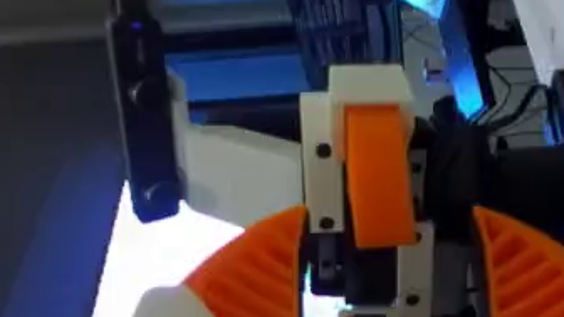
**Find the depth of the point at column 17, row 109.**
3.25 meters.

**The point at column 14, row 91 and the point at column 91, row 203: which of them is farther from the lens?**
The point at column 14, row 91.

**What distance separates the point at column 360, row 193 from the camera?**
0.21 meters.

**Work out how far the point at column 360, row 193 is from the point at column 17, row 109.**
3.32 meters.

